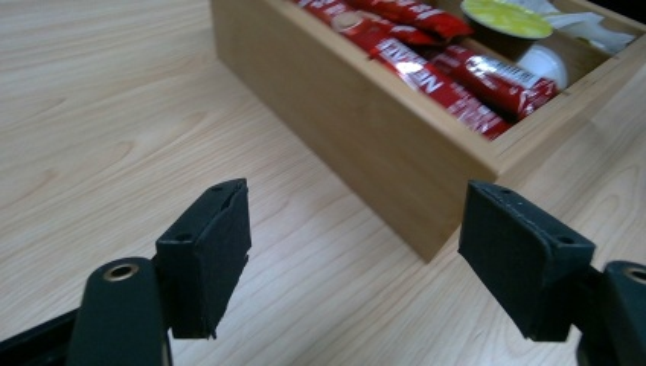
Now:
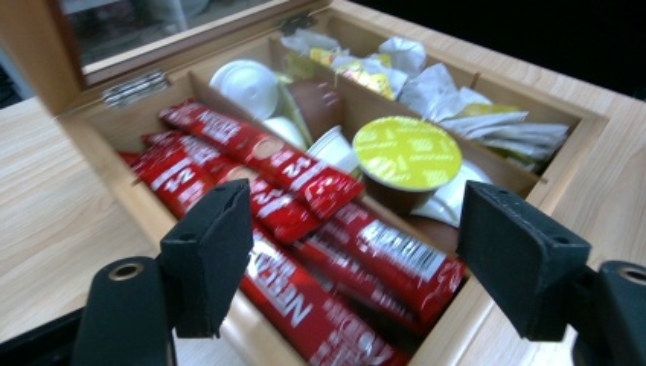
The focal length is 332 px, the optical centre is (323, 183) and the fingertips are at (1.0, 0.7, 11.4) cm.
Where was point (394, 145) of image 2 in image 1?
[496, 9]
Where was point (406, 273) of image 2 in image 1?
[509, 83]
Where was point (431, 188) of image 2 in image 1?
[529, 37]
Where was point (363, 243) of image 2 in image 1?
[472, 65]
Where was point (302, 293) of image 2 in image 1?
[435, 75]
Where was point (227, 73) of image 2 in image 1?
out of view
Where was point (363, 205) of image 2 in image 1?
[471, 44]
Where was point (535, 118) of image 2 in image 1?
[607, 26]
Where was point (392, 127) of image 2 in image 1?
[493, 1]
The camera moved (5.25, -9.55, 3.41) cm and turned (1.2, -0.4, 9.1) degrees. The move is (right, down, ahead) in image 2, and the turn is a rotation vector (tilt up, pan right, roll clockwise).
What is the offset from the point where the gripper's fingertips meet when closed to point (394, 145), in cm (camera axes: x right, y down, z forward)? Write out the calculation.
Same point in image 1: (496, 9)
Lens distortion: small
With the camera's turn undone = (496, 9) rotated by (-1.2, 0.4, -9.1) degrees = (468, -8)
Disparity in y = -8 - 145 = -153 px
Pixels from centre = -8 - 183 = -191 px
Depth = (focal length * move down - pixels from centre * move ahead) / disparity = (332 * (-9.55) - (-191) * 3.41) / (-153) = (-3170.6 - (-651.31)) / (-153) = -2519.29 / (-153) = 16.5 cm
Right of the camera = (x - centre x) * depth / focal length = (394 - 323) * 16.5 / 332 = 3.5 cm
Down from the camera = (y - centre y) * depth / focal length = (145 - 183) * 16.5 / 332 = -1.9 cm
From the fingertips = (right, down, depth) - fingertips = (3.5, -1.9, 16.5) - (1.0, 0.7, 11.4) = (2.5, -2.6, 5.1) cm
If I closed now, would that point be between the fingertips? no
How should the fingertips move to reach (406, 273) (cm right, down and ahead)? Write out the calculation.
Same point in image 1: (509, 83)
Lens distortion: small
With the camera's turn undone = (509, 83) rotated by (-1.2, 0.4, -9.1) degrees = (493, 62)
Disparity in y = 62 - 273 = -211 px
Pixels from centre = 62 - 183 = -121 px
Depth = (focal length * move down - pixels from centre * move ahead) / disparity = (332 * (-9.55) - (-121) * 3.41) / (-211) = (-3170.6 - (-412.61)) / (-211) = -2757.99 / (-211) = 13.1 cm
Right of the camera = (x - centre x) * depth / focal length = (406 - 323) * 13.1 / 332 = 3.3 cm
Down from the camera = (y - centre y) * depth / focal length = (273 - 183) * 13.1 / 332 = 3.6 cm
From the fingertips = (right, down, depth) - fingertips = (3.3, 3.6, 13.1) - (1.0, 0.7, 11.4) = (2.3, 2.9, 1.7) cm
If I closed now, would that point be between the fingertips? no
